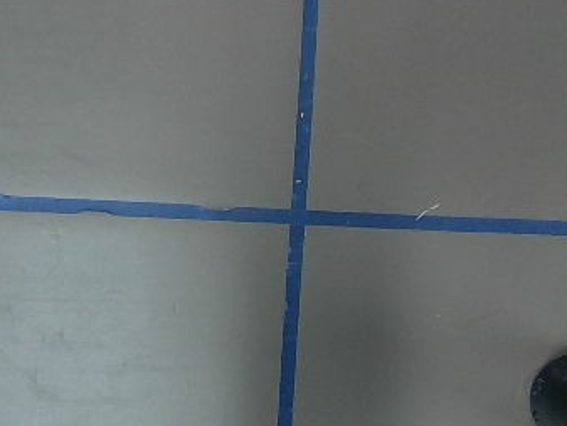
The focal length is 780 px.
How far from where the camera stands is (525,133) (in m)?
0.532

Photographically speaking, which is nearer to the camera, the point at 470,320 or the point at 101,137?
the point at 101,137

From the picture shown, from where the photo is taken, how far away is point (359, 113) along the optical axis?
517 mm

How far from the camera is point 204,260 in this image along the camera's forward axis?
0.511 metres

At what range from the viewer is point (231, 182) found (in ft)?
1.672

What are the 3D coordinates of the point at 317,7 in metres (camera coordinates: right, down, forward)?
(0.021, -0.132, 0.509)

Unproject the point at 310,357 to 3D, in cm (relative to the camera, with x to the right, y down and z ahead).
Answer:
(1.8, 9.7, 52.4)

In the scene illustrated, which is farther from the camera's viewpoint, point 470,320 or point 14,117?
point 470,320

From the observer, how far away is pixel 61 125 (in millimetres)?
494

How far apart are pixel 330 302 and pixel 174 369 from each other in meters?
0.114

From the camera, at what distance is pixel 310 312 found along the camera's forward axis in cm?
52.2

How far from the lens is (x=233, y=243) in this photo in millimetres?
512

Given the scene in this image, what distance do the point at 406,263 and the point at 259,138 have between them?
128mm

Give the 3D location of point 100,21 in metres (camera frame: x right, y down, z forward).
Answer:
(-0.117, -0.123, 0.492)

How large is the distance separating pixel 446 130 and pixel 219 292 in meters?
0.184

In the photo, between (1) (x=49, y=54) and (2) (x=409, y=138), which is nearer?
(1) (x=49, y=54)

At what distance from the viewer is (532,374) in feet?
1.787

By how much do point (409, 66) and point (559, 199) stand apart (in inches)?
5.32

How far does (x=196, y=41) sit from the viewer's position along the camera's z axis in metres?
0.501

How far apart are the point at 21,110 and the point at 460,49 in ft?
0.944

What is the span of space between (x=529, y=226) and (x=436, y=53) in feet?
0.431
